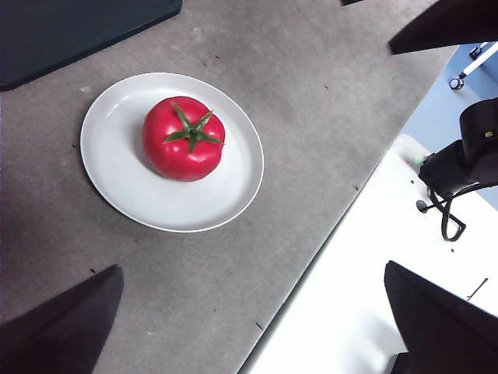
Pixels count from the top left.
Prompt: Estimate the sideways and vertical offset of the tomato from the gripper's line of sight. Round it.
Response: left by 0.07 m, then up by 0.00 m

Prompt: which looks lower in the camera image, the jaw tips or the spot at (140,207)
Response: the jaw tips

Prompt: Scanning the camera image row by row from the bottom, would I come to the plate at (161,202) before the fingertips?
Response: no

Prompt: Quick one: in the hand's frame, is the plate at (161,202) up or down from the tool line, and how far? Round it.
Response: down by 0.07 m

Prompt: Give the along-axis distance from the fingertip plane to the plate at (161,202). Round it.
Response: about 0.22 m

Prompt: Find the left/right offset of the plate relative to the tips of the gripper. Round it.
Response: left by 0.09 m

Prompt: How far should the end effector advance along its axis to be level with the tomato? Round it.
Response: about 0.22 m

